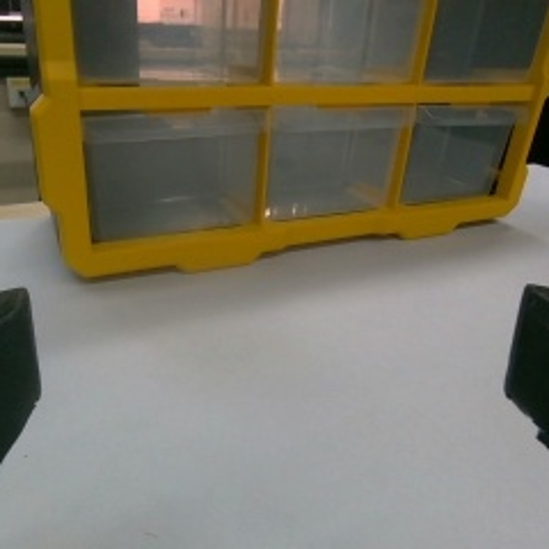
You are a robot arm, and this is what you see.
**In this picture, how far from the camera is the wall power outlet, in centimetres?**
139.3

